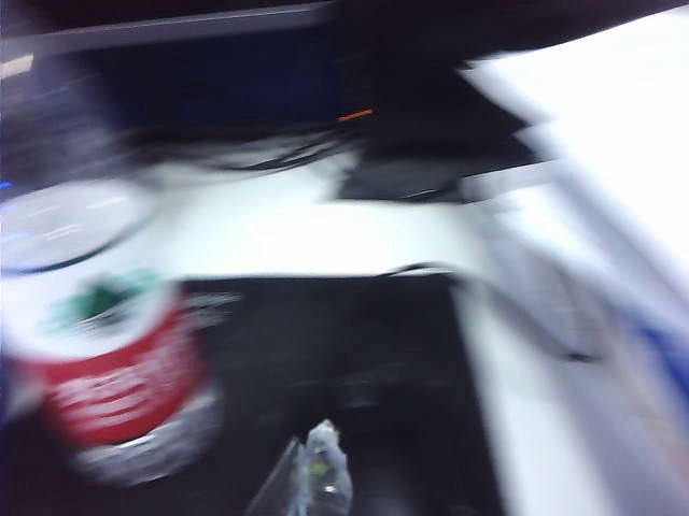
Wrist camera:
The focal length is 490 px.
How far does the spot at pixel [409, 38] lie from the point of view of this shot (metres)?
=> 0.379 m
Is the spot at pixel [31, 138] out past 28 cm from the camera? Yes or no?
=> no
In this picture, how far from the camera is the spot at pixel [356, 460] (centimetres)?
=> 23.7 cm
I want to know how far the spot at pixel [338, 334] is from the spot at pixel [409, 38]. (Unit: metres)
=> 0.235 m
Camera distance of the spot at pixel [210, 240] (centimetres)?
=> 41.4 cm
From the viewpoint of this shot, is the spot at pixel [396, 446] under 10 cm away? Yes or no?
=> no
